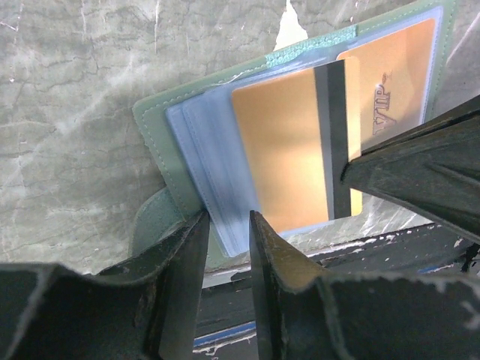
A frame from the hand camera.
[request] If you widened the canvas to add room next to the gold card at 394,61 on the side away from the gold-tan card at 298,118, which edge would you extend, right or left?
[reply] right
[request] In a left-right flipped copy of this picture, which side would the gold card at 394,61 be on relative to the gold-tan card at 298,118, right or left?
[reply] left
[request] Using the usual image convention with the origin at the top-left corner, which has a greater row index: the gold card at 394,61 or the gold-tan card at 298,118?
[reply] the gold-tan card
